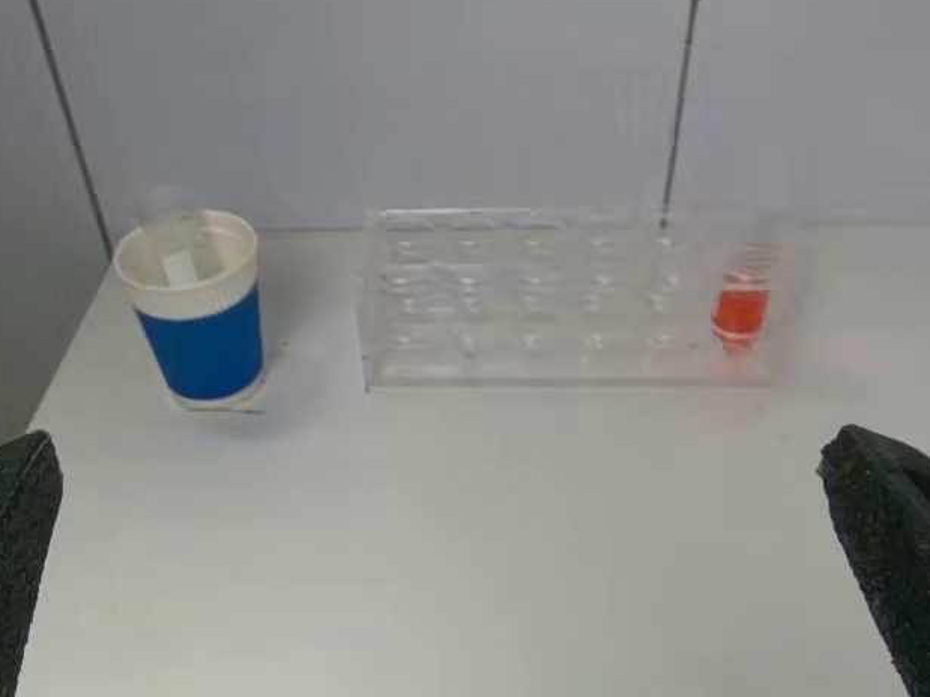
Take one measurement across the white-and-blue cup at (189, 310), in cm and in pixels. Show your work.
True size ≈ 6.6 cm
Edge pixels: (137, 314), (258, 306)
Size in pixels = √((258 - 137)² + (314 - 306)²) = 121 px
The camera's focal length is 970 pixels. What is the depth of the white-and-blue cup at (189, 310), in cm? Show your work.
Distance from the camera = focal length · true size / size in pixels = 970 · 6.6 / 121 = 52.9 cm
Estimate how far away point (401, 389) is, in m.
0.579
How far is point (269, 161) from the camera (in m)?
0.669
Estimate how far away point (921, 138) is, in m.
0.616
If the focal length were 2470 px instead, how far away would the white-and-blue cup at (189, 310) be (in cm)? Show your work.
Distance from the camera = focal length · true size / size in pixels = 2470 · 6.6 / 121 = 134.7 cm
